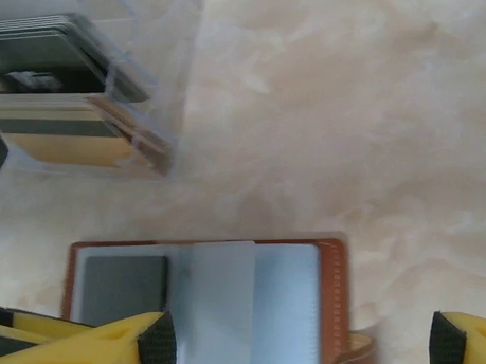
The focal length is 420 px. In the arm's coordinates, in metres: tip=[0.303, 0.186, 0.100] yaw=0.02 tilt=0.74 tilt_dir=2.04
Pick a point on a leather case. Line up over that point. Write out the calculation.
Leather case: pixel (348, 353)
Going straight down, the gripper lands at: (380, 299)
Offset right in the image ≈ -0.011 m
Offset up in the image ≈ -0.021 m
Image right, in the arm's axes = (cos(yaw), sin(yaw)) = (cos(0.02), sin(0.02)) = (1.000, 0.020)
Image up, in the arm's axes = (-sin(yaw), cos(yaw)) = (-0.020, 1.000)
Move = offset right * image right + offset up * image up = -0.011 * (1.000, 0.020) + (-0.021) * (-0.020, 1.000) = (-0.011, -0.021) m
Target = tip + move = (0.303, 0.186) + (-0.011, -0.021) = (0.292, 0.165) m
Distance to move = sqrt((-0.011)^2 + (-0.021)^2) = 0.024 m
Lined up already (within 0.02 m)? 0.024 >= 0.02, so no
